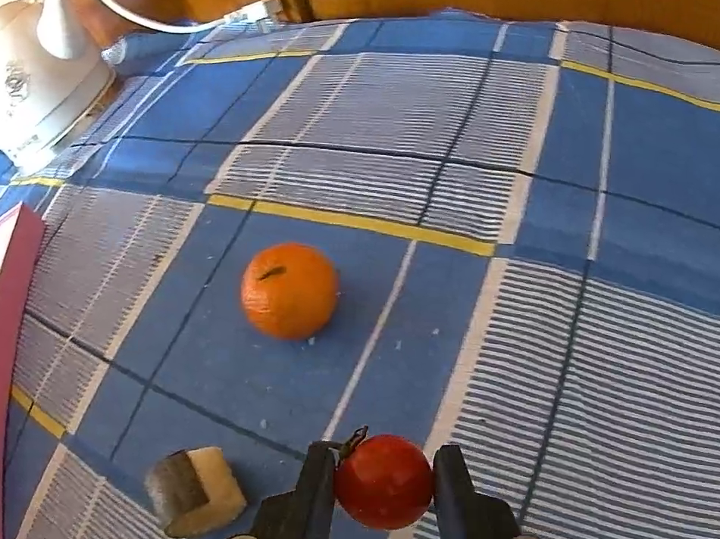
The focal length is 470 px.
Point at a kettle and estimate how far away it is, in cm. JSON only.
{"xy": [32, 70], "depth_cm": 28.3}
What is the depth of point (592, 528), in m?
0.137
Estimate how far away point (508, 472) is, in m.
0.153
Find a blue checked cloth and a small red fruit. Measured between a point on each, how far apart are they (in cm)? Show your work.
Blue checked cloth: pixel (693, 313), depth ≈ 16.1 cm
Small red fruit: pixel (386, 480), depth ≈ 10.6 cm
Offset across the image ≈ 13.4 cm
Depth offset = 16.1 - 10.6 = 5.5 cm
Straight-line distance = √(offset across the image² + depth offset²) = √(13.4² + 5.5²) = 14.5 cm
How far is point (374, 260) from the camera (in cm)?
20.7
